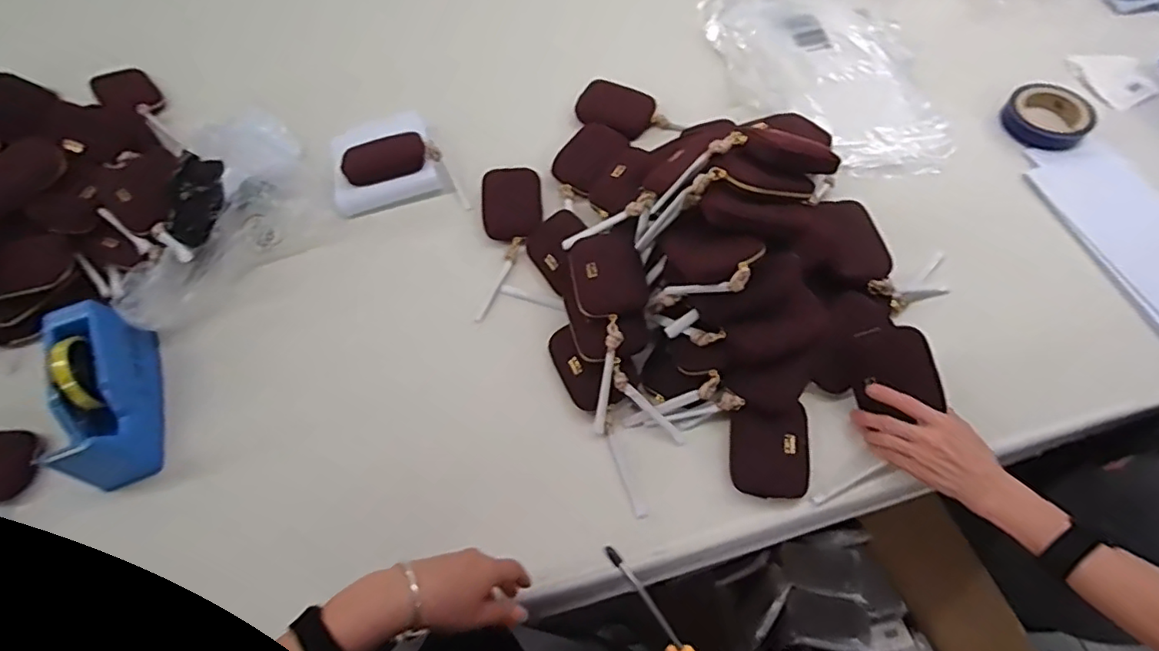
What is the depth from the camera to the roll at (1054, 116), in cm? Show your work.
Opposite edges: (999, 117), (1097, 117)
Real size parallel to the image plane: about 14.3 cm
Size in pixels = 1097 - 999 = 98 px
Focal length: about 580 px
Distance = focal length * real size / size in pixels = 580 * 14.3 / 98 = 84.6 cm
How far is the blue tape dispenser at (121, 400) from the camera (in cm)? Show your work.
Opposite edges: (102, 303), (104, 491)
Real size parallel to the image plane: about 21.5 cm
Size in pixels = sqrt((104 - 102)^2 + (491 - 303)^2) = 188 px
Distance = focal length * real size / size in pixels = 580 * 21.5 / 188 = 66.3 cm
